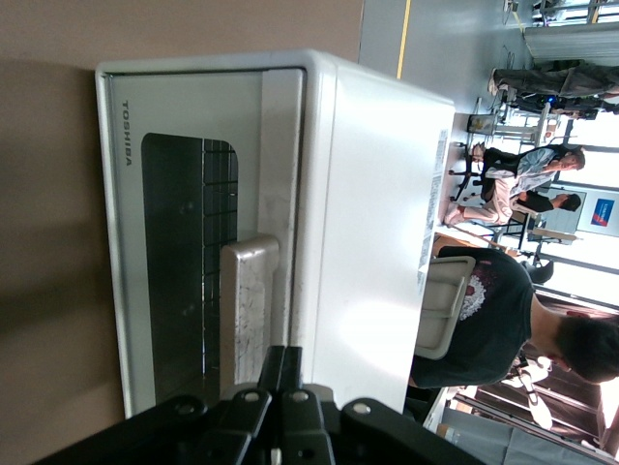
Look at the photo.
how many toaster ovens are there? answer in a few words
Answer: just one
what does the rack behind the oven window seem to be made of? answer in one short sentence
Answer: it looks like it's made of metal wire.
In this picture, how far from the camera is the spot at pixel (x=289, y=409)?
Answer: 10.2 cm
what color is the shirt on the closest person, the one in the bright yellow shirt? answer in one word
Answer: black
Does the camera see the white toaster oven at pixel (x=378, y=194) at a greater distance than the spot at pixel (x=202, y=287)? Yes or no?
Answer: no
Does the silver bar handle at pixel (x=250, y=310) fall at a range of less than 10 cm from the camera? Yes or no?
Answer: no
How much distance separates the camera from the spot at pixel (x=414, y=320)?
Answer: 34.5 cm
